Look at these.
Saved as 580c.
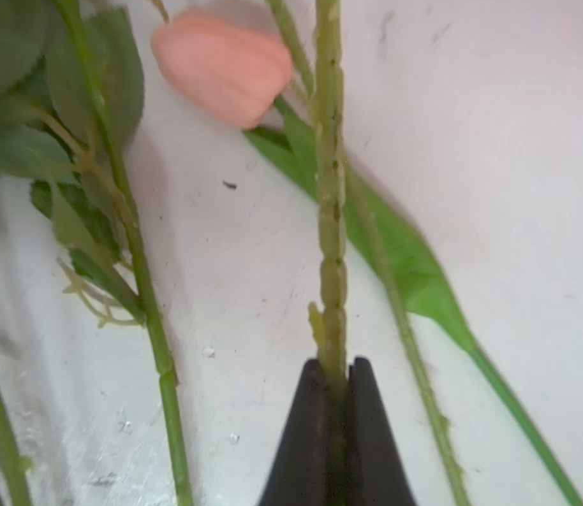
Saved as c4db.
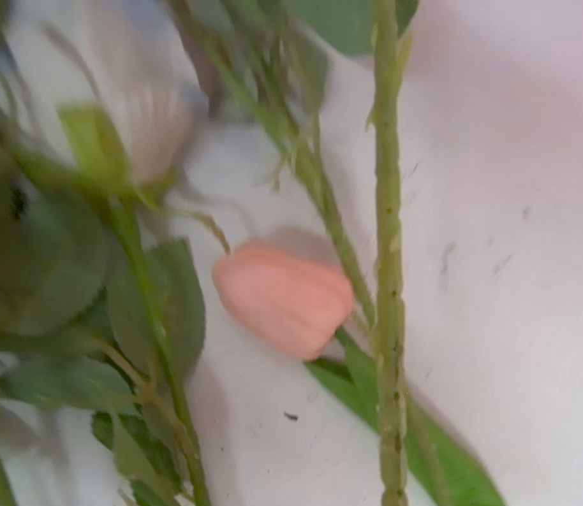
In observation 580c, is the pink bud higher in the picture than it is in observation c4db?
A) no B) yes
B
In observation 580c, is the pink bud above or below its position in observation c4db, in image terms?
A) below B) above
B
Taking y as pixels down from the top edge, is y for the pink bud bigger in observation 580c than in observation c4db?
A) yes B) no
B
